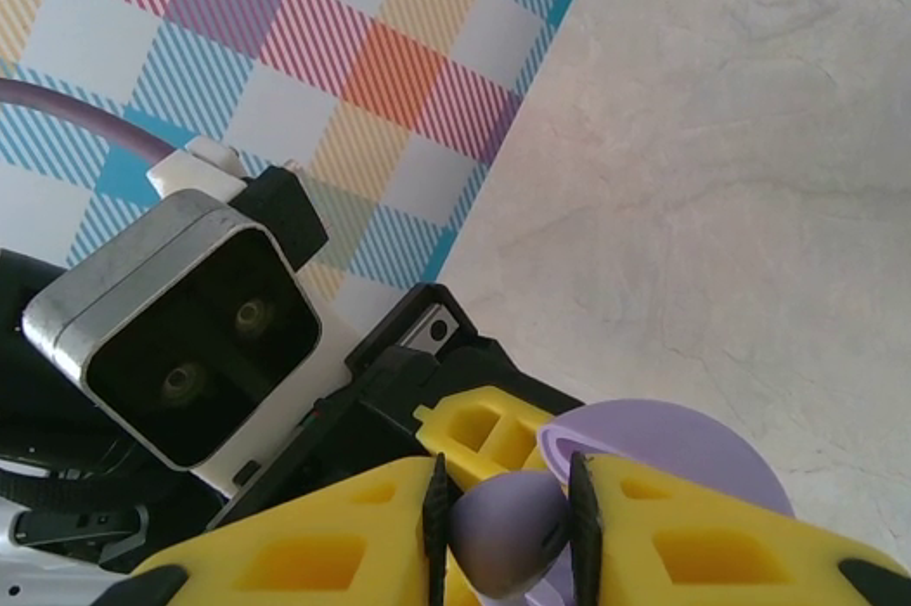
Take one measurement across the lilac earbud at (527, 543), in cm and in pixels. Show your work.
Real size ≈ 1.4 cm
Edge pixels: (467, 574), (569, 523)
Size in the image = √((569 - 467)² + (574 - 523)²) = 114 px
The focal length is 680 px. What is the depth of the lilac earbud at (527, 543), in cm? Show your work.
Distance from the camera = focal length · real size / size in the image = 680 · 1.4 / 114 = 8.4 cm
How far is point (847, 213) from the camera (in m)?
0.37
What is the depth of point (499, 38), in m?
0.75
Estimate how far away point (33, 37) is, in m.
0.57
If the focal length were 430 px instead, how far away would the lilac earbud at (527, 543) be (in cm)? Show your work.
Distance from the camera = focal length · real size / size in the image = 430 · 1.4 / 114 = 5.3 cm
